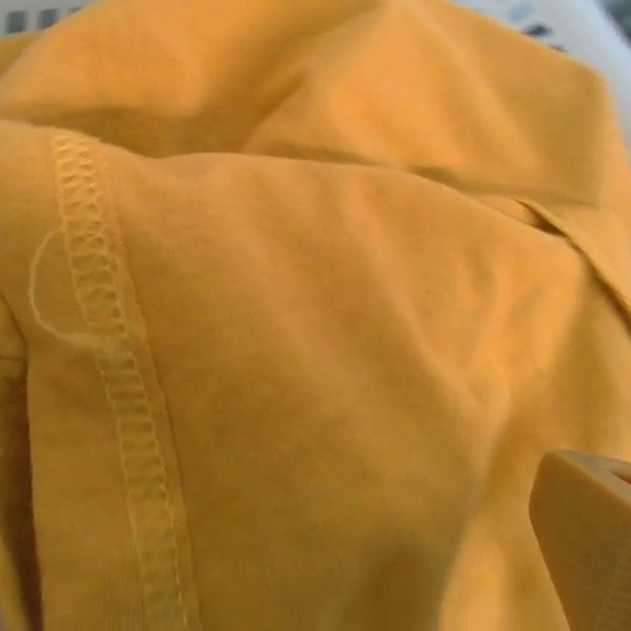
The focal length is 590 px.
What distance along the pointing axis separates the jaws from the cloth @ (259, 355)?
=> roughly 0.015 m
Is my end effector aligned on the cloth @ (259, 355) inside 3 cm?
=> yes
